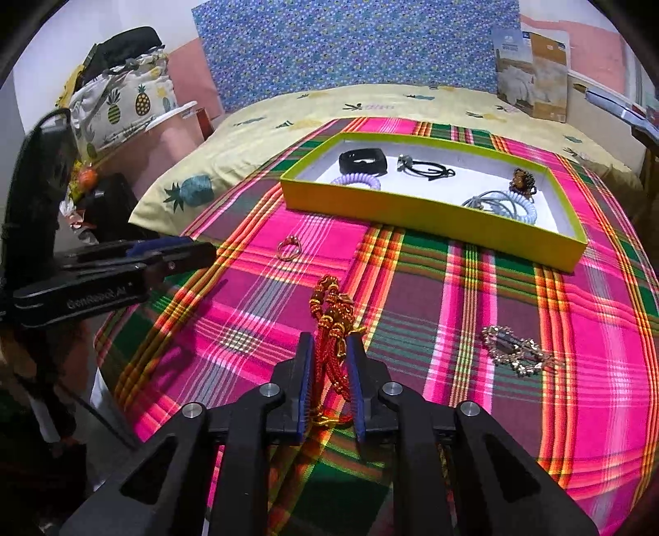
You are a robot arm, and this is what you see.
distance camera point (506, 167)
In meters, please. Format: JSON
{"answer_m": 0.226}

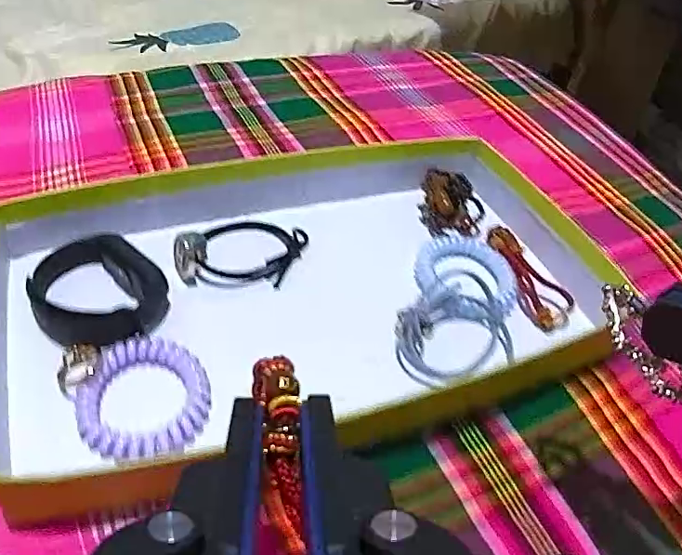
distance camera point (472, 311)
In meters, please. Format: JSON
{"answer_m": 0.261}

